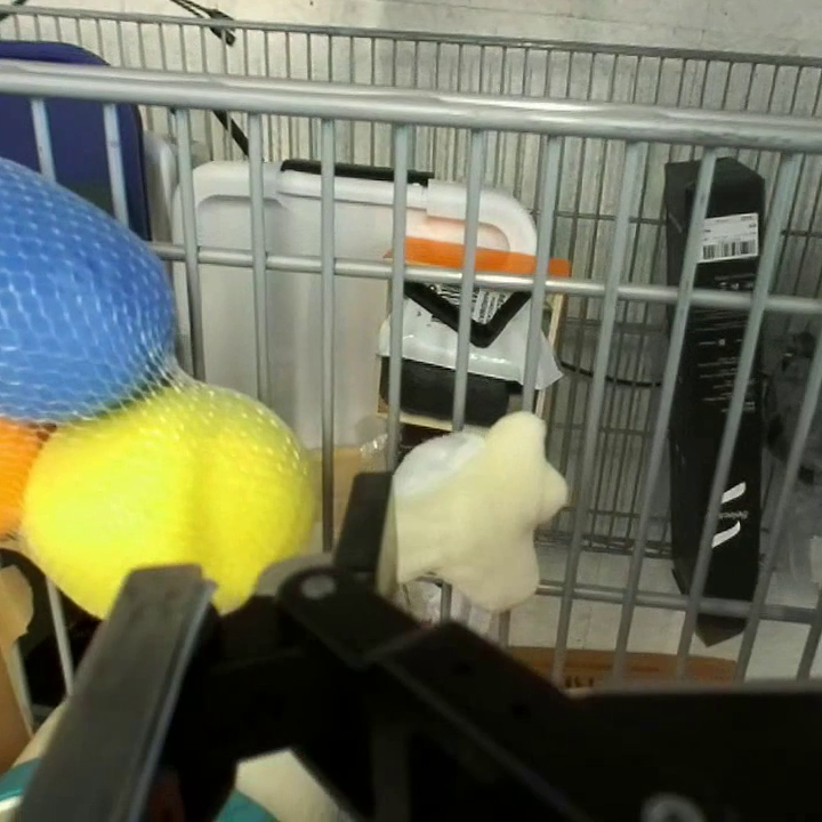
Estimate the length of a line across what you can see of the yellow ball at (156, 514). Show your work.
Real size ≈ 7.6 cm
Endpoints: (36, 561), (306, 456)
Apparent size = √((306 − 36)² + (561 − 456)²) = 290 px
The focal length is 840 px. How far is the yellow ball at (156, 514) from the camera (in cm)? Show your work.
Depth = focal length × real size ÷ apparent size = 840 × 7.6 ÷ 290 = 22.0 cm
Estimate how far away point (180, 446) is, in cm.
21.7
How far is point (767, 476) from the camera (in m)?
0.803
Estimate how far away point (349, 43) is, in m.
0.856
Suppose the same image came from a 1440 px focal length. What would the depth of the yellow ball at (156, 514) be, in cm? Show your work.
Depth = focal length × real size ÷ apparent size = 1440 × 7.6 ÷ 290 = 37.7 cm
